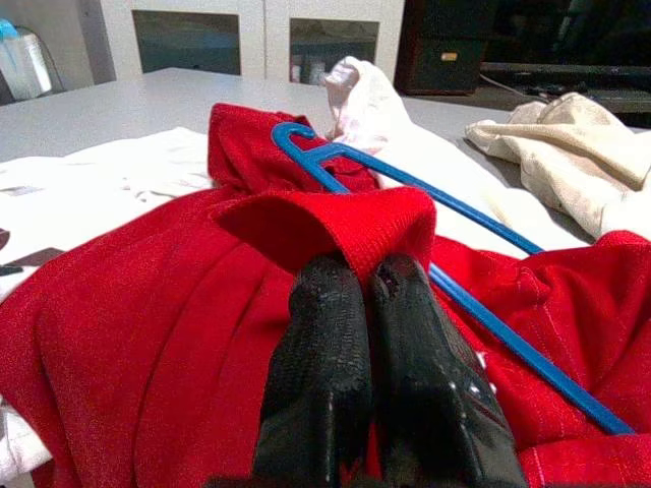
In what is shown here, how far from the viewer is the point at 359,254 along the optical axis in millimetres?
80

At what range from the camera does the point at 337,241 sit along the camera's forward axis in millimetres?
80

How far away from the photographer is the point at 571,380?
0.14m

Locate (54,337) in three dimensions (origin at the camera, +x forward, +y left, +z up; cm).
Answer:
(19.8, 13.9, -4.9)

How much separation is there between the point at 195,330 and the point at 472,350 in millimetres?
153

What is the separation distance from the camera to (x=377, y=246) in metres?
0.08

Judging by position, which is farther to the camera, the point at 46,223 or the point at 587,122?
the point at 587,122

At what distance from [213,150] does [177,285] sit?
17.6cm

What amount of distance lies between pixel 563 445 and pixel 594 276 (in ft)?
0.33

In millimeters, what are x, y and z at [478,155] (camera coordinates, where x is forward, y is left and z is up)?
(530, -186, 108)

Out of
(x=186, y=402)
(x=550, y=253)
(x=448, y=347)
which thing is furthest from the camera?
(x=550, y=253)

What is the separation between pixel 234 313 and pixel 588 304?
160 mm

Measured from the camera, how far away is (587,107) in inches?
20.45

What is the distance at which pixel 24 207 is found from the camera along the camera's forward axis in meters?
0.34

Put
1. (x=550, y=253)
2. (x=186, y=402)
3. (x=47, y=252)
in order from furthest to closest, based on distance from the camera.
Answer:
1. (x=47, y=252)
2. (x=550, y=253)
3. (x=186, y=402)

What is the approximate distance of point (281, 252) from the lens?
0.11 metres

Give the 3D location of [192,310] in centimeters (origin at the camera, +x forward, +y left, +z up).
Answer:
(19.5, 6.9, -3.5)

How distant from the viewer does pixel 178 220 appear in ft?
0.92

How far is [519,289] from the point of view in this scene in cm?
18.4

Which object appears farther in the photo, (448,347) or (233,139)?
(233,139)

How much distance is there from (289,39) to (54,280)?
110.0 cm

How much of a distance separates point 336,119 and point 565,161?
0.24 meters
